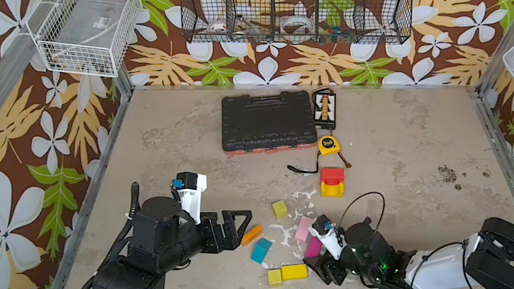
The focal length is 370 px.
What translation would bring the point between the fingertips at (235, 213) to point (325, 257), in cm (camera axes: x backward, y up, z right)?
-4.8, -10.5, 18.4
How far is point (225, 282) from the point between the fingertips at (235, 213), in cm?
21.8
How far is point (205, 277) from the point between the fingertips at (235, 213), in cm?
22.3
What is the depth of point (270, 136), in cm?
102.8
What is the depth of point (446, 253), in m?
0.57
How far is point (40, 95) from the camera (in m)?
0.84
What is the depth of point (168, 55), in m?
1.17
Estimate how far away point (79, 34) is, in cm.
85.4
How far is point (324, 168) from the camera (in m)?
1.02
